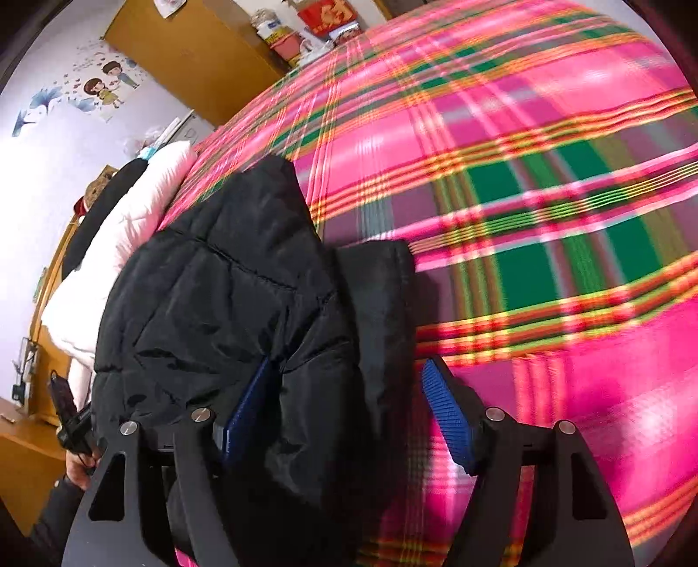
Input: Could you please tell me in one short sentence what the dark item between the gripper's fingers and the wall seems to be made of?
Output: It seems to be made of a quilted, padded synthetic fabric.
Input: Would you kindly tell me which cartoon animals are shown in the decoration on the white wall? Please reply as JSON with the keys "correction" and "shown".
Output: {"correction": "The wall decoration's main cartoon figures are children, not animals.", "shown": "two cartoon children"}
Input: Camera-to-bedspread at (545, 217) range? (in millimeters)
Output: 129mm
Input: Distance from camera: which is greater, the point at (224, 113) or the point at (323, 240)?
Output: The point at (224, 113)
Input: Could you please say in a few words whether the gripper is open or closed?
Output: It is open.
